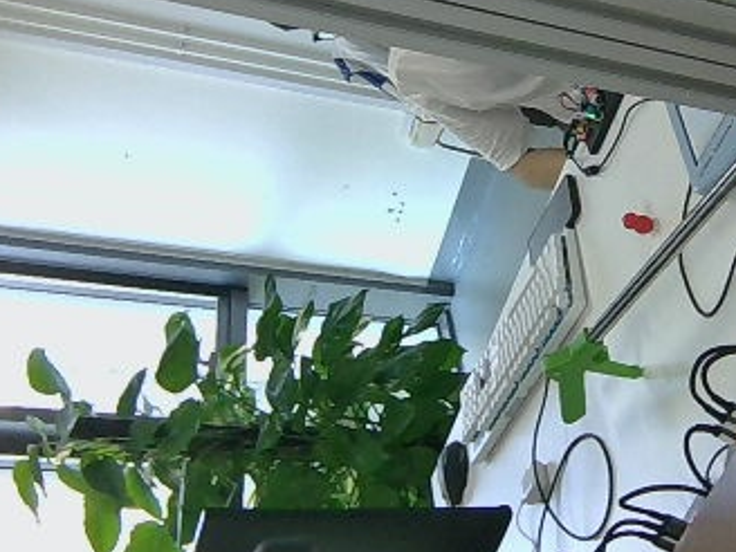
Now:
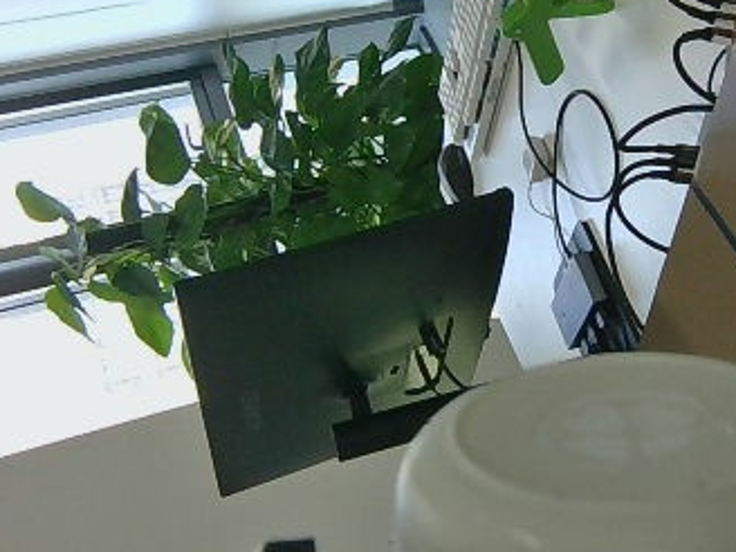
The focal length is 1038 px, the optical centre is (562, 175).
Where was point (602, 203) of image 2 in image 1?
[586, 543]
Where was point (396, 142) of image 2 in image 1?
[393, 415]
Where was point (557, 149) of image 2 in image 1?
[557, 479]
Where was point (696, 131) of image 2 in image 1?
[686, 508]
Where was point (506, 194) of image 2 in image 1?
[506, 512]
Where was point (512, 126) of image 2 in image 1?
[520, 445]
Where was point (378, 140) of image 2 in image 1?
[377, 407]
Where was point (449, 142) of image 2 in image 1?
[456, 439]
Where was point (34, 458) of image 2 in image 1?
out of view
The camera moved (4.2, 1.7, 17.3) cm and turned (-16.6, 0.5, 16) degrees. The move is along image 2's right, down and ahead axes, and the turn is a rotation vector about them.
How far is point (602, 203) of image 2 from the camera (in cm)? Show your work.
Same point in image 1: (586, 543)
Lens distortion: small
With the camera's turn undone = (586, 543) rotated by (16.6, -0.5, -16) degrees = (630, 213)
Parallax in x = 630 - 602 = 28 px
Pixels from centre = 630 - 562 = 68 px
Depth = (focal length * move right - pixels from centre * move ahead) / parallax = (1038 * 4.2 - 68 * 17.3) / 28 = (4359.6 - 1176.4) / 28 = 3183.2 / 28 = 113.7 cm
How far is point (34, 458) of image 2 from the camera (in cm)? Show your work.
Same point in image 1: out of view, so can't triangulate
Depth ~ 246.4 cm
